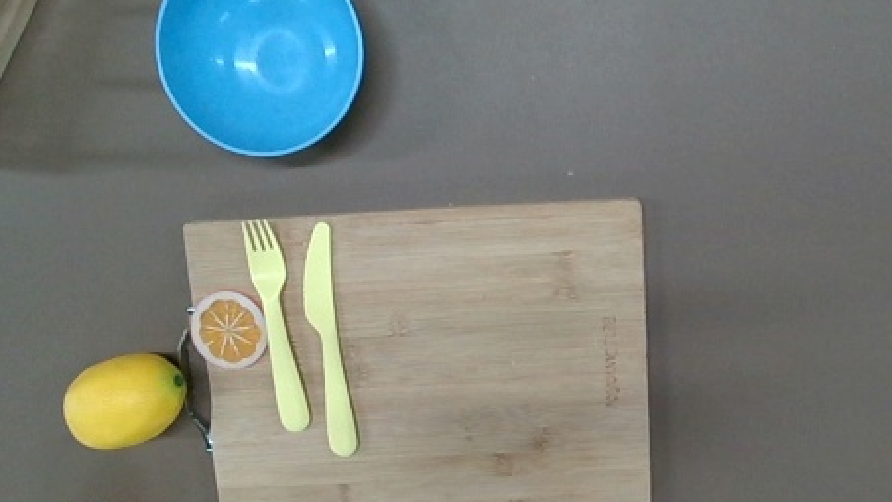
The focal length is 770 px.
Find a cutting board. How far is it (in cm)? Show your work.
Pixel: (430, 359)
Endpoints: (208, 377), (647, 355)
Size in pixels = sqrt((647 - 208)^2 + (377 - 355)^2) = 440 px
Actual size ≈ 32.5 cm
Distance = focal length * actual size / size in pixels = 770 * 32.5 / 440 = 56.9 cm
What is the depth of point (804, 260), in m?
0.559
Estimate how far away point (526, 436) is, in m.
0.568
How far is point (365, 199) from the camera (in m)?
0.557
